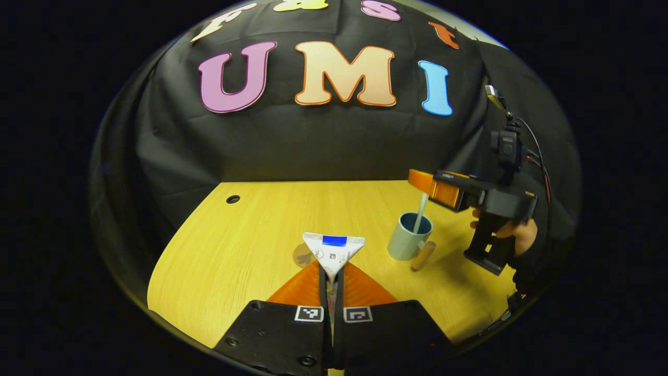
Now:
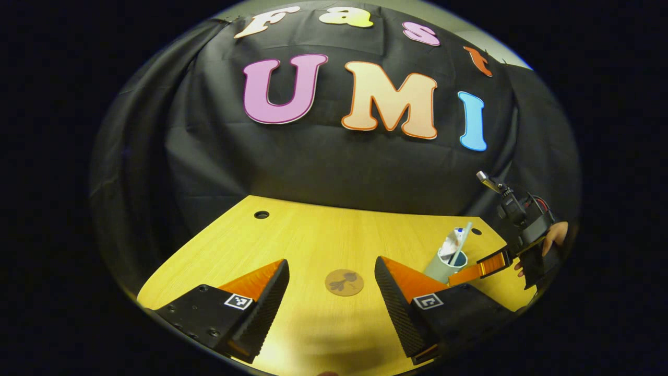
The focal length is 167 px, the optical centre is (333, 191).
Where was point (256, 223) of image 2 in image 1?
[228, 208]
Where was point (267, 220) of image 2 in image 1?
[238, 203]
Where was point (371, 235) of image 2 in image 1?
[338, 206]
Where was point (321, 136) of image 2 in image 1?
[277, 116]
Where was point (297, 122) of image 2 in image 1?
[253, 106]
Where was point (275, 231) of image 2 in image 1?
[246, 213]
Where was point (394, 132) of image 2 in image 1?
[350, 103]
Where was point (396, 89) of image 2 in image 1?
[349, 62]
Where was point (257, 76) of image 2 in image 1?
[211, 71]
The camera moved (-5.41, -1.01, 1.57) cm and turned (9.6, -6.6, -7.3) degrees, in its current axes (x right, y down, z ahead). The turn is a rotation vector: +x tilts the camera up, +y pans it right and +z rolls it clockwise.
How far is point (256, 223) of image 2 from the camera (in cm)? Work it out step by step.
Match in image 1: (228, 208)
Lens distortion: too large to triangulate
Depth: about 46.4 cm
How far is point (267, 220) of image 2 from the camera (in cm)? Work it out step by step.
Match in image 1: (238, 203)
Lens distortion: too large to triangulate
Depth: about 49.1 cm
